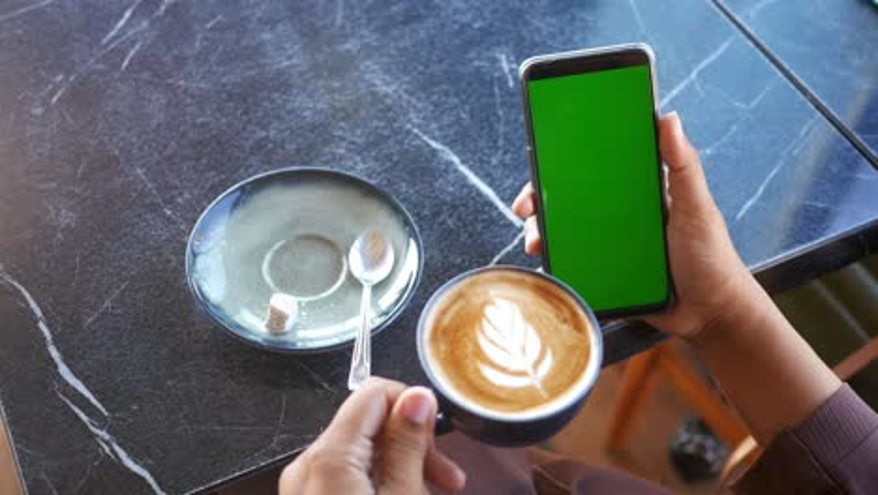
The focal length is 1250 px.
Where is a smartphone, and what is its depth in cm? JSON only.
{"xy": [599, 175], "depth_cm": 75.2}
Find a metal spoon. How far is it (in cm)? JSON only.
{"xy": [368, 274], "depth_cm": 75.9}
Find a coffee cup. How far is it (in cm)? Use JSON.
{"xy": [509, 355], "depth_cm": 67.4}
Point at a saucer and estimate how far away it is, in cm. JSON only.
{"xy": [299, 257], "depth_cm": 77.9}
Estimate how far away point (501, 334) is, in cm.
68.2
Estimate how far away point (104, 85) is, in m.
0.86
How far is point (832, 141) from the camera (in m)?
0.87
